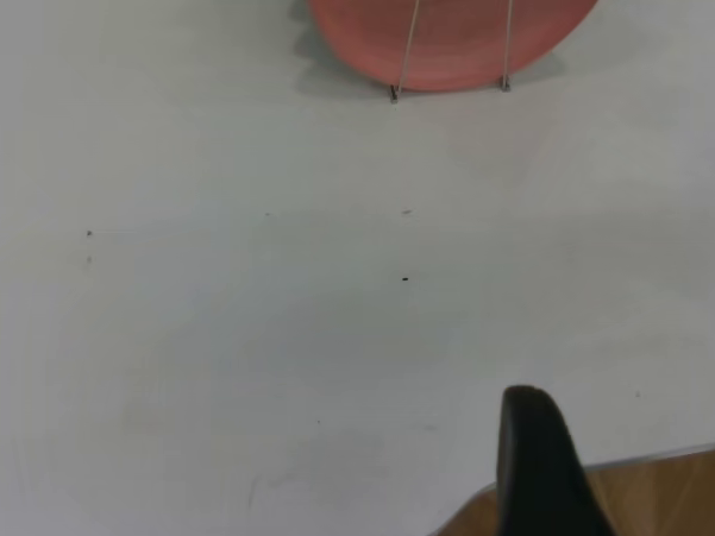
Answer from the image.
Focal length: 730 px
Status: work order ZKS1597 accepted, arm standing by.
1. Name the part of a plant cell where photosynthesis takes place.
The chloroplast
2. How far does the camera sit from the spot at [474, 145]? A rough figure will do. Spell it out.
fifty-two centimetres
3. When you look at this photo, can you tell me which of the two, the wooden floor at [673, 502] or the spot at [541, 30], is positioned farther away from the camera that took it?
the spot at [541, 30]
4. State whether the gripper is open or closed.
It can't be determined, because only one dark finger is clearly in view.
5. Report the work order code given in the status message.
ZKS1597
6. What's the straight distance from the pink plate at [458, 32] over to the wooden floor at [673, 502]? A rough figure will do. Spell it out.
thirty-five centimetres
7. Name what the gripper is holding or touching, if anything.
Nothing that can be seen
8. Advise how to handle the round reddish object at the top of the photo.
Grip its rim gently, avoiding the thin wires
